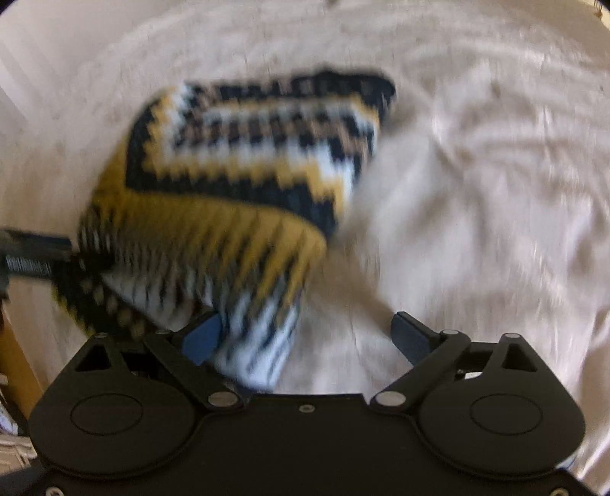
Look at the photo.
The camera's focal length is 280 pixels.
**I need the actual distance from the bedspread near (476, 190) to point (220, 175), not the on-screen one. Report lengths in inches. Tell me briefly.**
Around 6.5 in, point to point.

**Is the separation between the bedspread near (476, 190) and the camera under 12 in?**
yes

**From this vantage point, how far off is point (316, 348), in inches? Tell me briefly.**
About 5.6 in.

